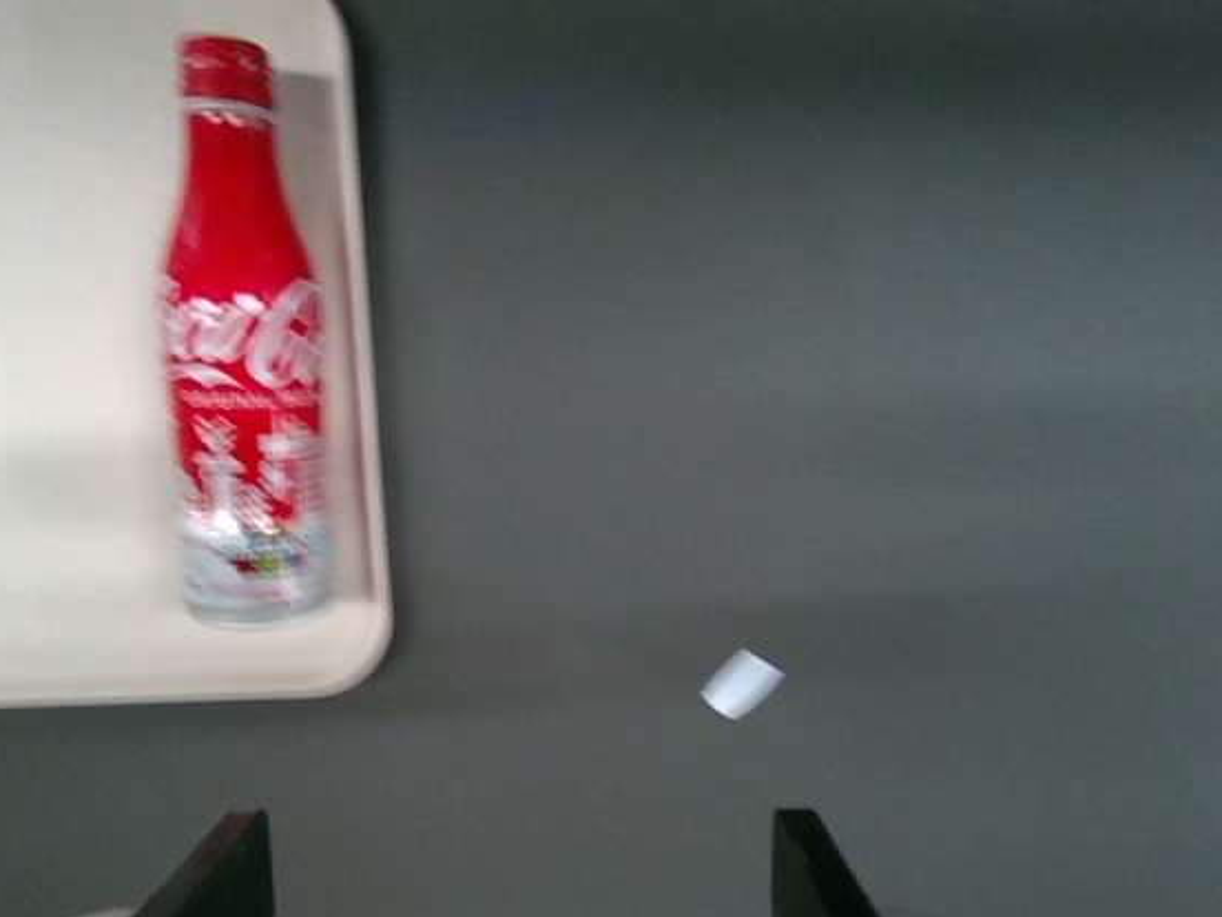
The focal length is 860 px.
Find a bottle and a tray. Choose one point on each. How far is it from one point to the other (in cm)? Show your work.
Bottle: at (242, 308), depth ~ 27.2 cm
Tray: at (16, 122), depth ~ 29.2 cm
Offset in the image plane ~ 11.1 cm
Depth offset = 29.2 - 27.2 = 2.0 cm
Total distance = sqrt(offset in the image plane**2 + depth offset**2) = sqrt(11.1**2 + 2.0**2) = 11.3 cm
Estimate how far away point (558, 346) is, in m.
0.324
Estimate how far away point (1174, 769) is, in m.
0.393
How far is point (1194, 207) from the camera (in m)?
0.327
